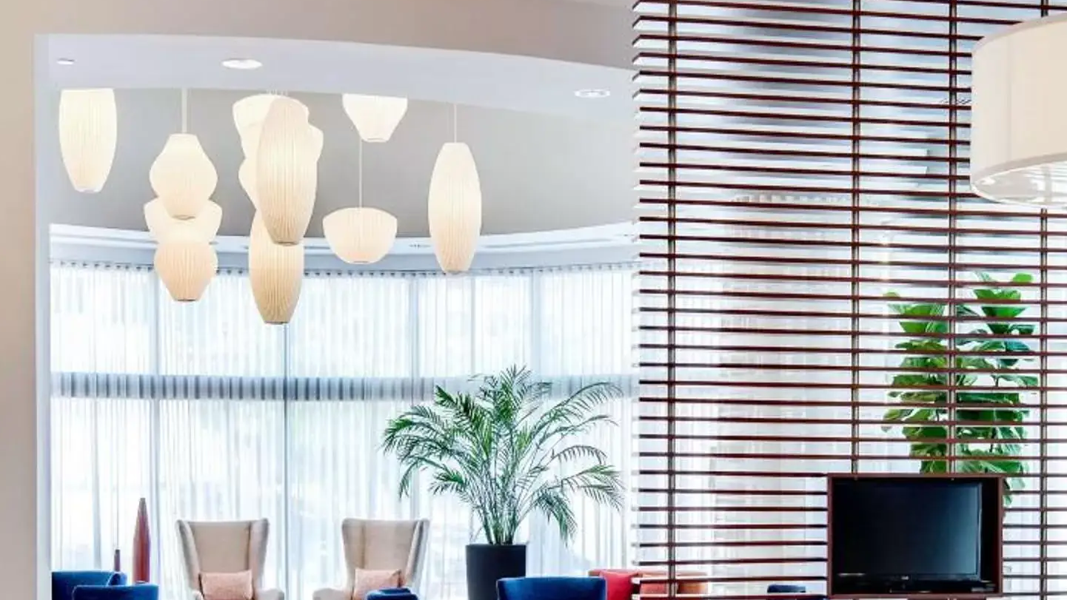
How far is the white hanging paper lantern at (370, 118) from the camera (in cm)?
959.4
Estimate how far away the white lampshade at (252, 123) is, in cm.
974.2
